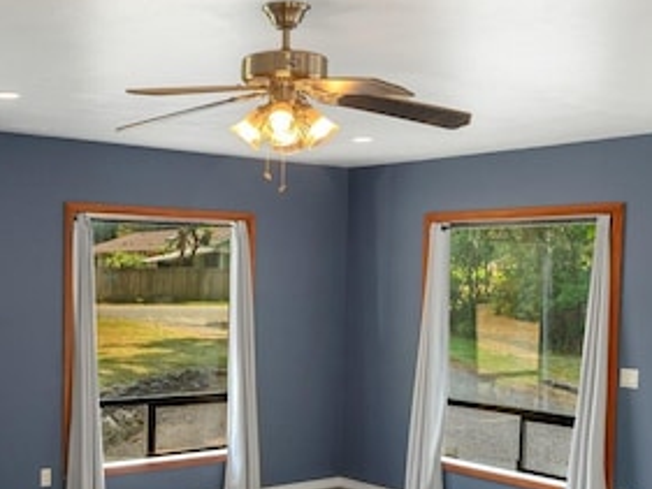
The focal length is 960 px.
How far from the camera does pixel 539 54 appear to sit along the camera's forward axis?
12.2ft

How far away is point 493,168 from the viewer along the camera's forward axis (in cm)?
663

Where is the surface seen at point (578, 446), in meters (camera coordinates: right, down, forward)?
(1.47, 1.20, 5.92)

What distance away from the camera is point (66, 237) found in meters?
5.90

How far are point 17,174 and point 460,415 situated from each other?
11.4 feet

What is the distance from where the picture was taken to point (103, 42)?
3.40m

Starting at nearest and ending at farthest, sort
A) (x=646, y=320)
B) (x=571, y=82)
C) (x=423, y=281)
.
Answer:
1. (x=571, y=82)
2. (x=646, y=320)
3. (x=423, y=281)

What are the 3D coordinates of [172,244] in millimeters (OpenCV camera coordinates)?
(-1077, 0, 6662)

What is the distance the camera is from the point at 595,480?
5.82 meters

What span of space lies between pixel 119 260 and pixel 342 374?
2.10 meters

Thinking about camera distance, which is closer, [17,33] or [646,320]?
[17,33]

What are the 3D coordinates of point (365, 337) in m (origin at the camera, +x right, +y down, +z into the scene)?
(0.29, 0.71, 7.41)

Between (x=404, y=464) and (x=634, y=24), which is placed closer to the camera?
(x=634, y=24)

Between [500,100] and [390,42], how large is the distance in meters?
1.35

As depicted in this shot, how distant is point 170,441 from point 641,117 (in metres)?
3.63

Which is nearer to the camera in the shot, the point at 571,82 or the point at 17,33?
the point at 17,33

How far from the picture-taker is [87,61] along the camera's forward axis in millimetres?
3710

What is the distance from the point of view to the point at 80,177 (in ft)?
19.6

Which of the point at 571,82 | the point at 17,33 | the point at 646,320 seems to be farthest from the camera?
the point at 646,320

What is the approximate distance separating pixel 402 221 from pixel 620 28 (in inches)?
154

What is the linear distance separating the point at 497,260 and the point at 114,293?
2607mm

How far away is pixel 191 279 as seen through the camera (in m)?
6.79

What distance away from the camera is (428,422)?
6830mm
